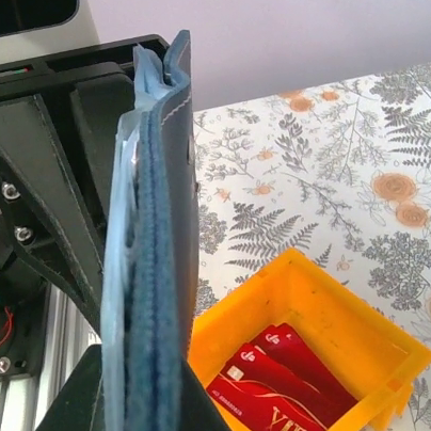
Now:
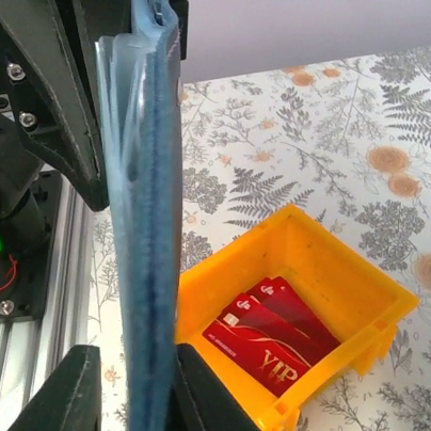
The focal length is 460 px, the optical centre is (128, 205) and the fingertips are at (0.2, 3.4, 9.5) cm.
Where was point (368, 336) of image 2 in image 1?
[383, 397]
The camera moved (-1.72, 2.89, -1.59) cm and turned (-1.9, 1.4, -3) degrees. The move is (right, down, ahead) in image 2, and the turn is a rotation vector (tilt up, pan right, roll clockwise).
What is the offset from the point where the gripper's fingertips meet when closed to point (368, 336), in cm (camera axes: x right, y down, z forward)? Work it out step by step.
In image 1: (383, 397)
Lens distortion: small
Without the rotation = (383, 397) rotated by (1.9, -1.4, 3) degrees = (356, 389)
Shift in y = 389 − 336 = 53 px
Pixels from centre = 389 − 205 = 184 px
Depth = (focal length × move down − pixels from centre × move ahead) ÷ shift = (460 × 2.89 − 184 × (-1.59)) ÷ 53 = (1329.4 − (-292.56)) ÷ 53 = 1621.96 ÷ 53 = 30.6 cm
Right of the camera ≈ 16.1 cm
Down from the camera ≈ 8.8 cm
Offset = (right, down, depth) − fingertips = (16.1, 8.8, 30.6) − (0.2, 3.4, 9.5) = (15.9, 5.4, 21.1) cm
Between the fingers? no
